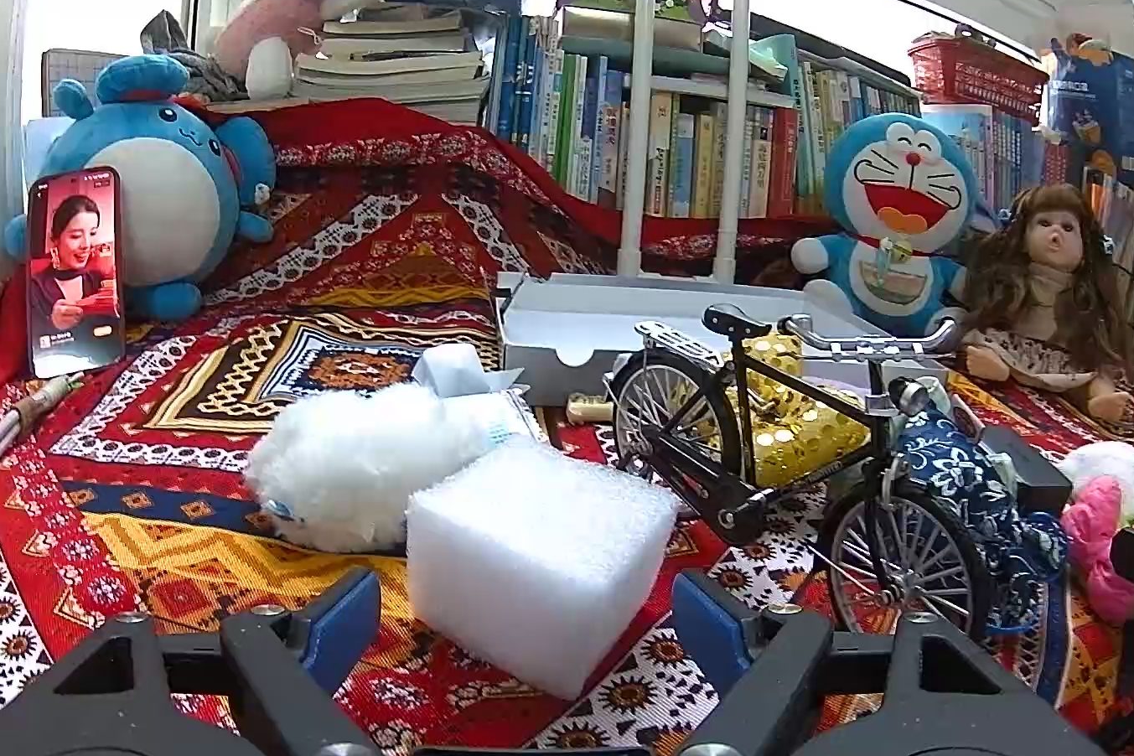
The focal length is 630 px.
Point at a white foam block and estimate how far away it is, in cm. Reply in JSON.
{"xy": [537, 551], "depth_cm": 15.5}
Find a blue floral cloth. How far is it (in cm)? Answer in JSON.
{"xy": [1022, 551], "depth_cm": 17.4}
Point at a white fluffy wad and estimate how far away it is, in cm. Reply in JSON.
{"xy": [342, 460], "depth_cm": 20.9}
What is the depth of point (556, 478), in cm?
18.5
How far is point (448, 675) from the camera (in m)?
0.17
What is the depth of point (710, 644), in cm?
11.5
